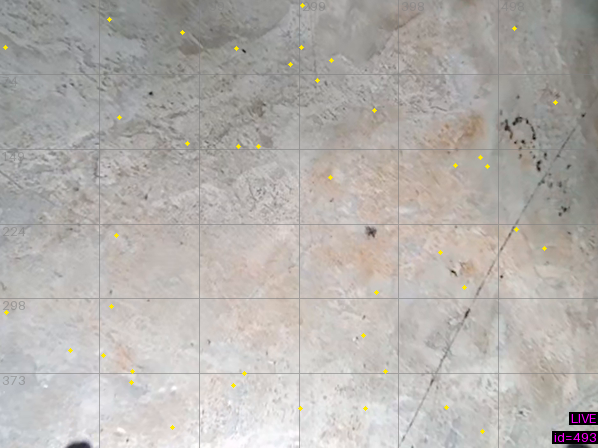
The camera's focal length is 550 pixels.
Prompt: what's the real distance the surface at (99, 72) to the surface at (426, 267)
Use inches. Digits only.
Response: 6.3

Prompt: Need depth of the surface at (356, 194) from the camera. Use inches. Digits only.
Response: 9.5

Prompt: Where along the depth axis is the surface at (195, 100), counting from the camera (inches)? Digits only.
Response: 8.6

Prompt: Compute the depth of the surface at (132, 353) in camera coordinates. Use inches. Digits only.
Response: 8.7

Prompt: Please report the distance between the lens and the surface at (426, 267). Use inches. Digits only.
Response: 10.1

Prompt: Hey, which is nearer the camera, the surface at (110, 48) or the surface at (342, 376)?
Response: surface at (110, 48)

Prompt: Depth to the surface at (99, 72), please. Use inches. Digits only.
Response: 8.1

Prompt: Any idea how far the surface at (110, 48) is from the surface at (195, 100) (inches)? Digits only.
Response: 1.4

